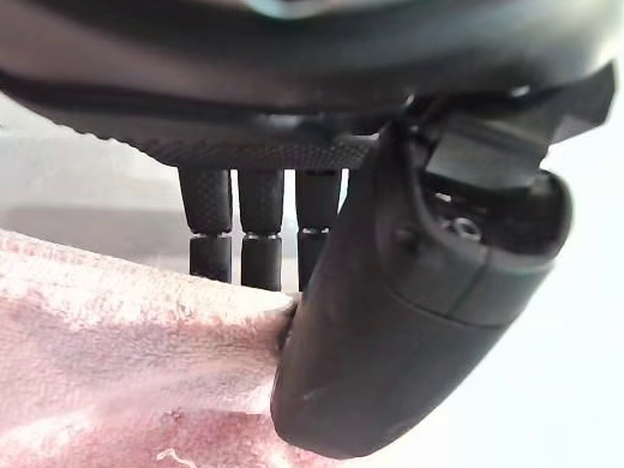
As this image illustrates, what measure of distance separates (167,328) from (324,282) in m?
0.04

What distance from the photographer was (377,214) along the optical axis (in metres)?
0.05

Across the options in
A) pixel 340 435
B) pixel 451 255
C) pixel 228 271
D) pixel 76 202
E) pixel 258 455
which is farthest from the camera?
pixel 76 202

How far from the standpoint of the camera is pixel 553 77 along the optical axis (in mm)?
50

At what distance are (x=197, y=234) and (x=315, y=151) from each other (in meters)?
0.09

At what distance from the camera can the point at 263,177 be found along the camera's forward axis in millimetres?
135

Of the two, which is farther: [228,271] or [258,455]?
[228,271]

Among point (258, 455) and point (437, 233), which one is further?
point (258, 455)

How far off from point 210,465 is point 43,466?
0.05 meters

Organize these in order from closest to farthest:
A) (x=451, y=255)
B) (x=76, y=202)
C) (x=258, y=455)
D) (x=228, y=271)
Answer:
(x=451, y=255) → (x=258, y=455) → (x=228, y=271) → (x=76, y=202)

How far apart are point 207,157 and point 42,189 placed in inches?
7.10

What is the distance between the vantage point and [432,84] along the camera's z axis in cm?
4.9

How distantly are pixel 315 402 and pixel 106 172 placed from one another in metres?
0.21

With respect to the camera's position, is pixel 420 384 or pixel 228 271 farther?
pixel 228 271

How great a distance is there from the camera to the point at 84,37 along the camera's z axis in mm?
45

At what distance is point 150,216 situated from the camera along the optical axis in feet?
0.72

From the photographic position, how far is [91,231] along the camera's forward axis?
8.24 inches

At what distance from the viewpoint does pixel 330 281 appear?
0.06 meters

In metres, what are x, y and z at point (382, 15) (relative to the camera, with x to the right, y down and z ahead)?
(0.008, -0.024, 0.043)

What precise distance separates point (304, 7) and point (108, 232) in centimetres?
20.9

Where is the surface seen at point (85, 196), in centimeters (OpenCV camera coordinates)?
(-13.5, -2.2, 21.4)

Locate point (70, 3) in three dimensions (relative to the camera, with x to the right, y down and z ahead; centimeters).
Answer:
(-2.7, -2.6, 4.2)

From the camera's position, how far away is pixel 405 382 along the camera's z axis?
6.1 cm
